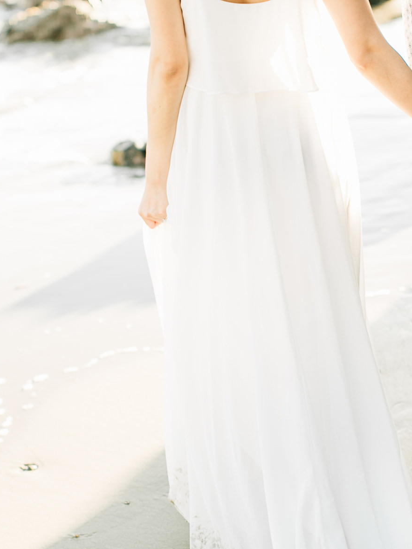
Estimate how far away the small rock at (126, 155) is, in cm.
519.5
